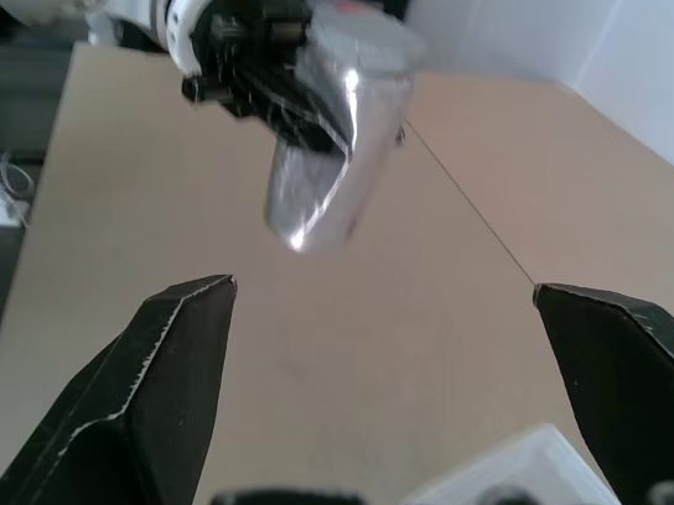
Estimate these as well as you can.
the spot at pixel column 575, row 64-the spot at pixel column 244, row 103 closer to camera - The spot at pixel column 244, row 103
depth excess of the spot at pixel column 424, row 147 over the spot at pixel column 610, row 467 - 52.1 cm
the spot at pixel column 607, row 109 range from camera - 83.0 cm
